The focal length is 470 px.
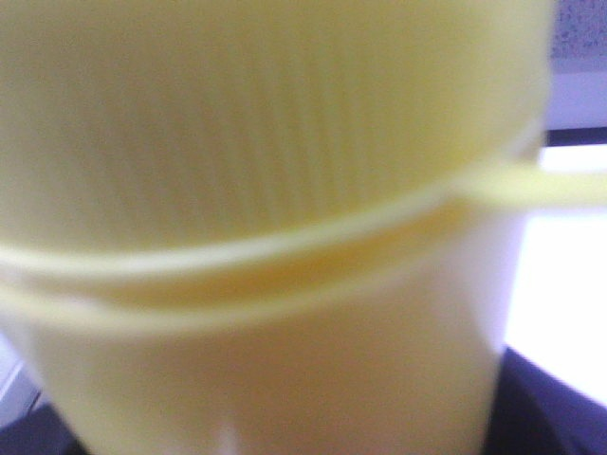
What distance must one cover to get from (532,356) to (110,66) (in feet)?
0.61

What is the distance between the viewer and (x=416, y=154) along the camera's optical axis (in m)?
0.18

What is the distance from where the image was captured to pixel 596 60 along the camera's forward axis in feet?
0.81

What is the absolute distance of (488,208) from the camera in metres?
0.20

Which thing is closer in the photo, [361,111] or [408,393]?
[408,393]

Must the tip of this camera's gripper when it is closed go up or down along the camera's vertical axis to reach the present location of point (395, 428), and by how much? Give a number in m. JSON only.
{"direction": "down", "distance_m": 0.017}

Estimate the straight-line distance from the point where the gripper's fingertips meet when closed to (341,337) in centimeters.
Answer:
0.9

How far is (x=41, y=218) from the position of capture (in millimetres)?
189

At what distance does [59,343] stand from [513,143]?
216 mm

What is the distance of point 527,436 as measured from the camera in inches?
2.65

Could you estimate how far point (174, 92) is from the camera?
15.7 centimetres

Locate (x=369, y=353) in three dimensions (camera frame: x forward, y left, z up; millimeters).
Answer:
(119, -17, -35)

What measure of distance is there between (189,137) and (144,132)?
1.6 cm

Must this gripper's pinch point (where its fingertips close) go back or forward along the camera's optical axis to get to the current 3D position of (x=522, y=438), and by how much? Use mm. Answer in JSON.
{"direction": "back", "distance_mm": 48}

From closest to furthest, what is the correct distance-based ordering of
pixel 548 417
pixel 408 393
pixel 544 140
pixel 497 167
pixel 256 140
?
pixel 548 417
pixel 408 393
pixel 256 140
pixel 497 167
pixel 544 140

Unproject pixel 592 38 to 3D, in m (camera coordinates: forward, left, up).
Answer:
(0.237, -0.147, 0.090)

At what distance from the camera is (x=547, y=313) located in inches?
7.79

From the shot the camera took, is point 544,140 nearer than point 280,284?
No

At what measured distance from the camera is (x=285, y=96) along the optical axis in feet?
0.53

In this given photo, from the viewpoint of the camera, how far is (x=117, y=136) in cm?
16.6

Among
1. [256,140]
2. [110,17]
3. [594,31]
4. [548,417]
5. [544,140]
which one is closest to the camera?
[548,417]

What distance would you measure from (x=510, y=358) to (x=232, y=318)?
9.5 centimetres

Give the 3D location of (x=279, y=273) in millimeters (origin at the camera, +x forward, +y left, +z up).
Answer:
(170, 8, -21)

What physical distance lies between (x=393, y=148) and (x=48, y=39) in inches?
4.78

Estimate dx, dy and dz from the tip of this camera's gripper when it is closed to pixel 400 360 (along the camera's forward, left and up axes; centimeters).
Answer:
(0.5, -2.3, -0.5)

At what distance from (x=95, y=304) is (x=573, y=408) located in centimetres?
16.5
